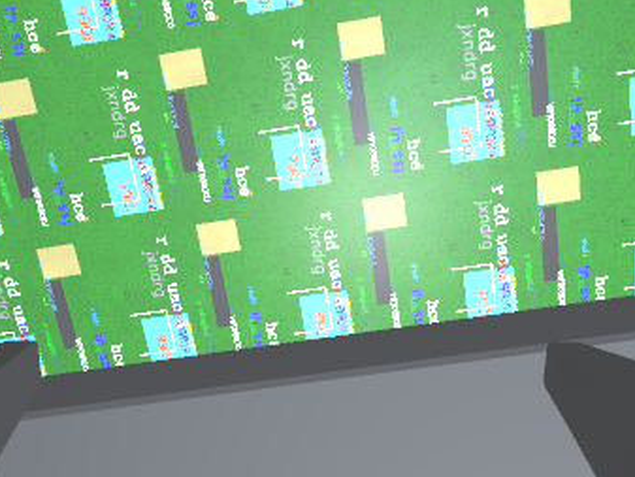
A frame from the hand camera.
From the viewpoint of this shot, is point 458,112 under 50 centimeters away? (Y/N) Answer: N
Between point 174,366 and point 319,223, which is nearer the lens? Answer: point 174,366
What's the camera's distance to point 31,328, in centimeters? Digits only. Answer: 96.5
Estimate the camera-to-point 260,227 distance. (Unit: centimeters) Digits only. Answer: 91.1
